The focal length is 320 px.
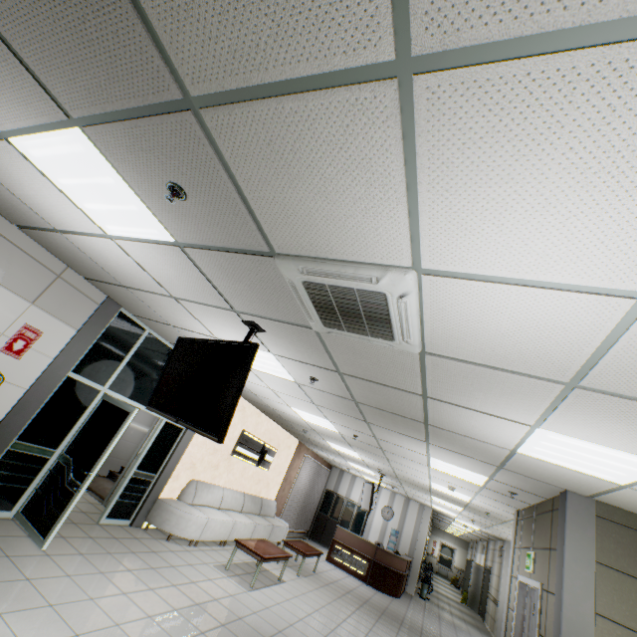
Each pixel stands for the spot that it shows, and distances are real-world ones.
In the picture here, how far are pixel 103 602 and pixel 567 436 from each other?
210 inches

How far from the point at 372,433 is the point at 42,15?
6265 millimetres

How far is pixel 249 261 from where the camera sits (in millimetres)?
2488

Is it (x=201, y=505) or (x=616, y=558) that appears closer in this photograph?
(x=616, y=558)

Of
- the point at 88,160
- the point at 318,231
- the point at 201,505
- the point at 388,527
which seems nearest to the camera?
the point at 318,231

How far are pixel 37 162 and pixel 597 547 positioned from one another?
6.95 metres

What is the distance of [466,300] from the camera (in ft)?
6.15

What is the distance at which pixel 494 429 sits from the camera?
11.2 feet

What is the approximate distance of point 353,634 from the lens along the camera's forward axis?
621 cm

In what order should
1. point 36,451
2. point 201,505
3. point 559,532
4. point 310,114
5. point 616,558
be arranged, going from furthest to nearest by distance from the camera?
point 201,505
point 36,451
point 559,532
point 616,558
point 310,114

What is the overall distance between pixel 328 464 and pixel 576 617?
13463 mm

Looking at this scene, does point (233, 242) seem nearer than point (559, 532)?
Yes

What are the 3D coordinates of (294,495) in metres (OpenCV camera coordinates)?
(-0.97, 7.05, 12.70)

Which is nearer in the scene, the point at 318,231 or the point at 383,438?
the point at 318,231

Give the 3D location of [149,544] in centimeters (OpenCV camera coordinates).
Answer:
(-313, 420, 590)

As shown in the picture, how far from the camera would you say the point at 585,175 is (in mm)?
1104

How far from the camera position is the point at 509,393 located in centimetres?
262

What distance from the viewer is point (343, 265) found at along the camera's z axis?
2.04m

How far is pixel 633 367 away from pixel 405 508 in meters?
15.6

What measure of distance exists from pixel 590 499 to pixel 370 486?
279 inches

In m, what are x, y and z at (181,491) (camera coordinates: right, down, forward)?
(-3.15, 3.98, 7.34)

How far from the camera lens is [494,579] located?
14031mm

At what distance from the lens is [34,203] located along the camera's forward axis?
3209 millimetres
